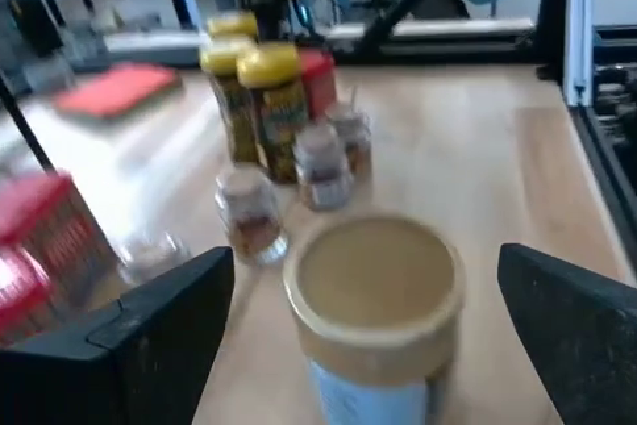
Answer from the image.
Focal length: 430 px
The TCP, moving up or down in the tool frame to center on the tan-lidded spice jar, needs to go 1.9 cm down.
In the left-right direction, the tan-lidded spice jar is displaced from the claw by 0.7 cm right.
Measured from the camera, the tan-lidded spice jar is 13.6 cm away.
